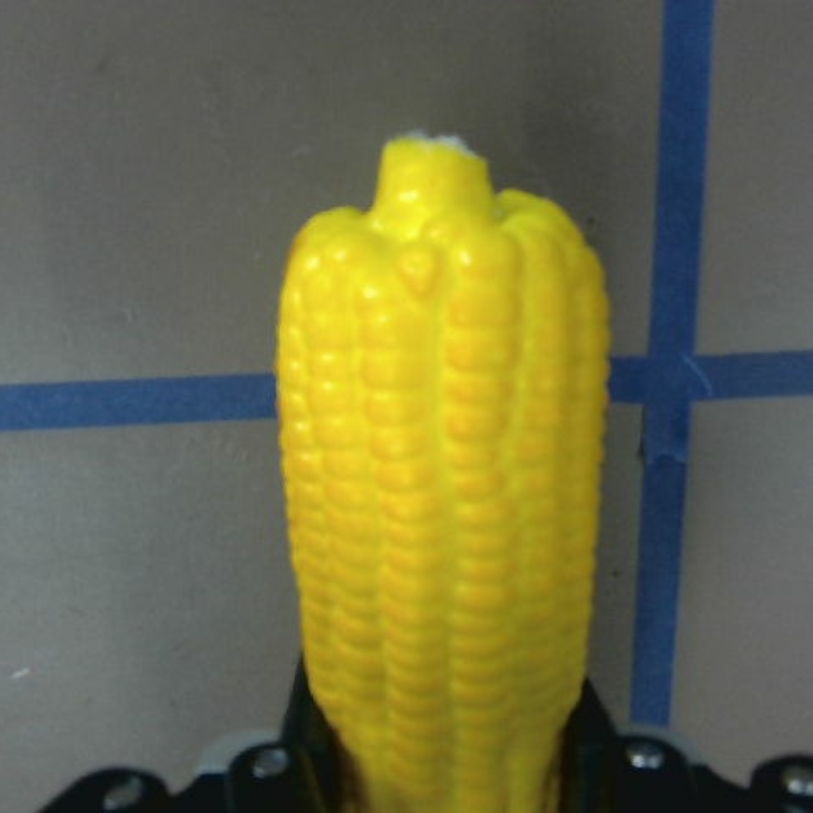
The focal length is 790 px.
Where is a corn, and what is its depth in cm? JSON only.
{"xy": [441, 508], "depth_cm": 9.9}
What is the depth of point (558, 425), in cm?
10.0
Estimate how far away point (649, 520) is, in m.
0.179
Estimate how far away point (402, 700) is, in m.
0.111
